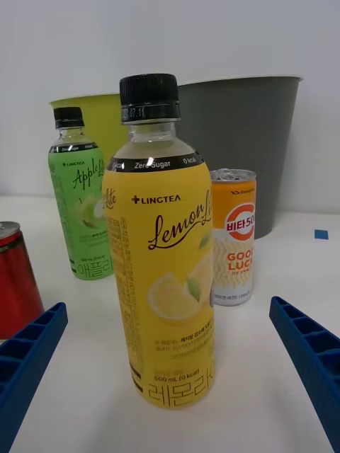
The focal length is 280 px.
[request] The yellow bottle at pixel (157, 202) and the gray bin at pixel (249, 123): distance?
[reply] Somewhere around 27.6 cm.
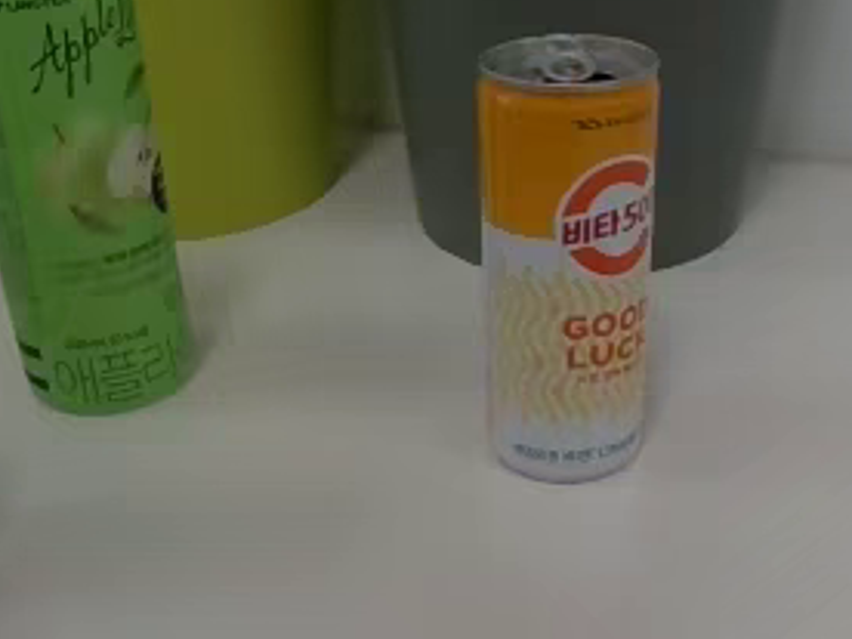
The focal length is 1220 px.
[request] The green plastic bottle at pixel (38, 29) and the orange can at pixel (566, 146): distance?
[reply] Somewhere around 17.1 cm.
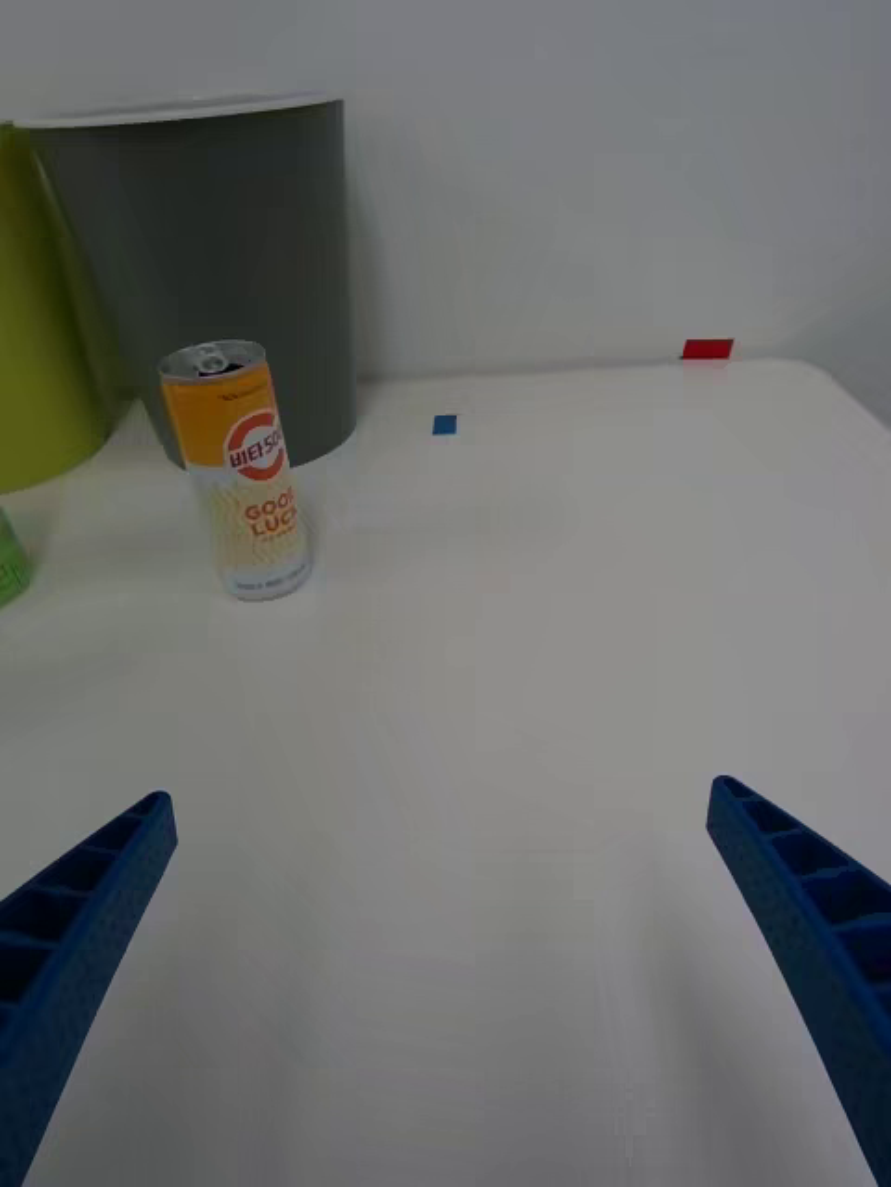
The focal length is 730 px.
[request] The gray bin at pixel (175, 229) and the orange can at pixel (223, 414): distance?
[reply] Somewhere around 15.9 cm.
